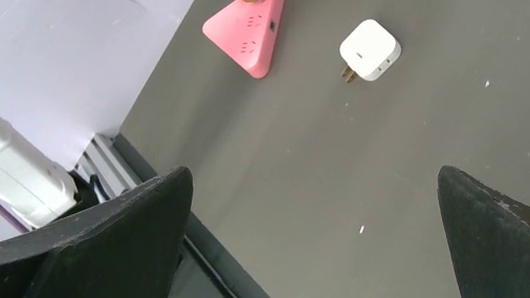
To come at the white adapter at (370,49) from its side facing away from the gripper, should you approach it from its right or left, in the camera's view?
[A] right
[B] left
A
Suppose two copies of the white adapter slid sideways at the same speed in opposite directions. Which way, right or left, is the one that exits the photo first going?
[A] right
[B] left
A
